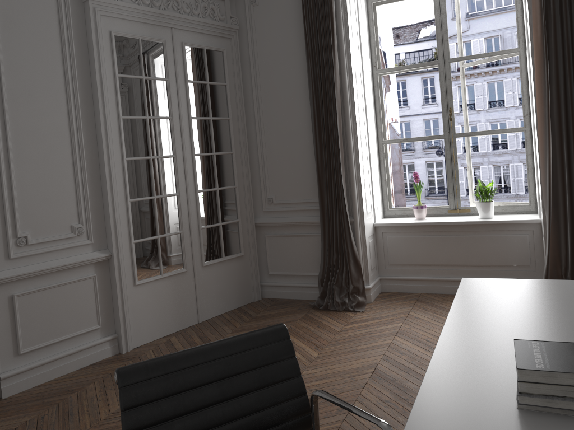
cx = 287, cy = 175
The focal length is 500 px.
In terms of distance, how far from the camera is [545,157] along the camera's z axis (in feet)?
12.6

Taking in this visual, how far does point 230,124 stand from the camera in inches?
190

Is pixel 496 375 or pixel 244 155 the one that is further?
pixel 244 155

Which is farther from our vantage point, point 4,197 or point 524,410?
point 4,197

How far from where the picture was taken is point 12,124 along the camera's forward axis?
3366 mm

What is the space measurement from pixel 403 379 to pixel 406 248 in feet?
6.38

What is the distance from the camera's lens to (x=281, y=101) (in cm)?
489

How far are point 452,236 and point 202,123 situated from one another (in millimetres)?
2557

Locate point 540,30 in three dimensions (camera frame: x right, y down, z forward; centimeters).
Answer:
(196, -111, 382)

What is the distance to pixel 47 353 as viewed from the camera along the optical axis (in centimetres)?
348

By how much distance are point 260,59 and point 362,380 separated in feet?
10.4

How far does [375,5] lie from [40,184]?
370 centimetres

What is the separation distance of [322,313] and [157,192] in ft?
5.88

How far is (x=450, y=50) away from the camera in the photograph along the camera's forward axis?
754 centimetres

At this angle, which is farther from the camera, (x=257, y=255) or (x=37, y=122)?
(x=257, y=255)

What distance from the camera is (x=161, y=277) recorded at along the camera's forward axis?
4135 millimetres

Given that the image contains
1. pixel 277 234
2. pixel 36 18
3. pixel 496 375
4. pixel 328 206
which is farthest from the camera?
pixel 277 234

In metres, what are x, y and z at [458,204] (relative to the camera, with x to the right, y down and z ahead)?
(1.69, 0.29, 4.88)

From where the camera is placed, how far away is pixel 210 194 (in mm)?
4602

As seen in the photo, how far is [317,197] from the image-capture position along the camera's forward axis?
4.79m

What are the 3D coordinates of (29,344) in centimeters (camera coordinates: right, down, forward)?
(-176, 116, 338)

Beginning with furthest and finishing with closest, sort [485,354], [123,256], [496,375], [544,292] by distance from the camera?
[123,256]
[544,292]
[485,354]
[496,375]

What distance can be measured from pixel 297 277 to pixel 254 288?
44 cm
